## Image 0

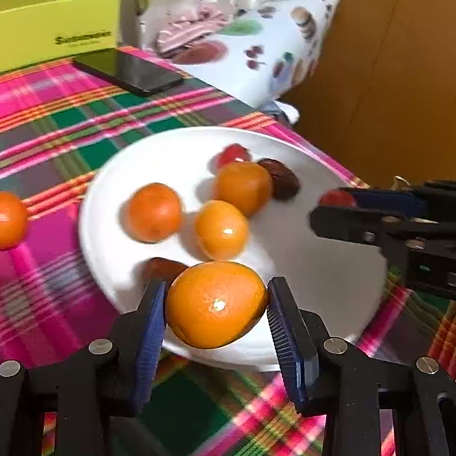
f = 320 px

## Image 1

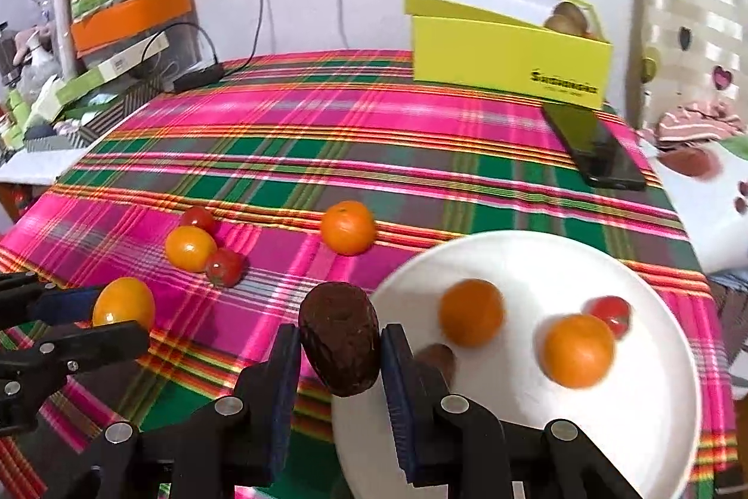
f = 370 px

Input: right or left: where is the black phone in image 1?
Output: Right.
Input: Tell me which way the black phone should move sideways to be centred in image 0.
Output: Right.
